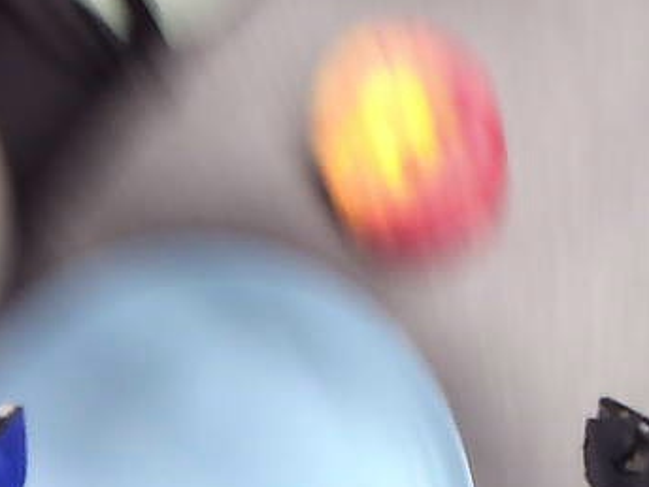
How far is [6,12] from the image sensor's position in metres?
0.421

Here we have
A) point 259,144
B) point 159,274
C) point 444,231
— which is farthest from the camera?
point 259,144

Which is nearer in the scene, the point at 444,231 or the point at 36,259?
the point at 444,231

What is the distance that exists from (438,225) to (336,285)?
0.213 feet

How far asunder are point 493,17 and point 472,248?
0.377 feet

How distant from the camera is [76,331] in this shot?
361 mm

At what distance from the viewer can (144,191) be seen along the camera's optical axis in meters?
0.389

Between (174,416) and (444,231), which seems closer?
(444,231)

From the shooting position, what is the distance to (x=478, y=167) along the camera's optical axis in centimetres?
30.4

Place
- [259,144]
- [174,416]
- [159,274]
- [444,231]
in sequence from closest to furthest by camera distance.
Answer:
[444,231]
[174,416]
[159,274]
[259,144]

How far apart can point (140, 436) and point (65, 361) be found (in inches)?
1.89

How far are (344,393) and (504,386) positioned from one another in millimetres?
63

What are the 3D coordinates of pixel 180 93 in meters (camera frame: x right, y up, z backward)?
(-0.069, 0.071, -0.407)

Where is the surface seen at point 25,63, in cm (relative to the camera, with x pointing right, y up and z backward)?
(-14.4, 8.7, -41.2)

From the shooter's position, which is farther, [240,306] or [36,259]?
[36,259]

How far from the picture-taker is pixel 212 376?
1.136ft

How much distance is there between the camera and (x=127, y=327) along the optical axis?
35.7 centimetres

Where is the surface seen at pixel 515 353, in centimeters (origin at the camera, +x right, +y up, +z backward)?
(7.6, -4.4, -34.1)

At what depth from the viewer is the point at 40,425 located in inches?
13.70

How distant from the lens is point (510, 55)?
39.3 centimetres

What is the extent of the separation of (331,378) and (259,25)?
0.590 feet

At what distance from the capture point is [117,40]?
39.2 cm

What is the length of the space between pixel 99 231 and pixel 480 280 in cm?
16.9
